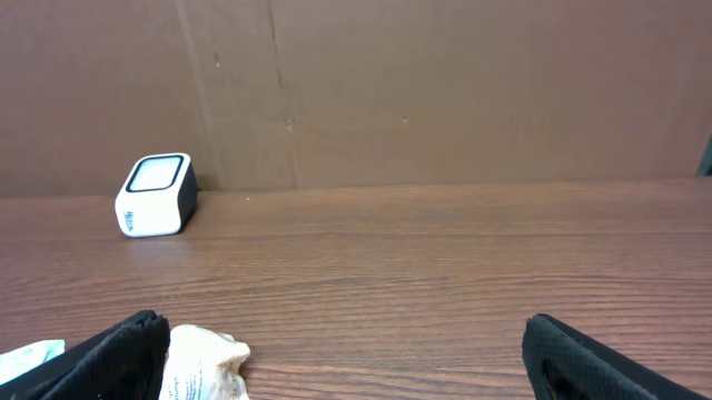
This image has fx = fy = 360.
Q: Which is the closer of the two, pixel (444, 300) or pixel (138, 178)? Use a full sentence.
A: Pixel (444, 300) and pixel (138, 178) differ in depth, and the closer of them is pixel (444, 300).
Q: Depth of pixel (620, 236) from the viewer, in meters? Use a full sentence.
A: From the lens, pixel (620, 236) is about 0.437 m away.
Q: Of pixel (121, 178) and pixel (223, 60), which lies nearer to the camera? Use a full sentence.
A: In the depth comparison of pixel (121, 178) and pixel (223, 60), the closer one is pixel (223, 60).
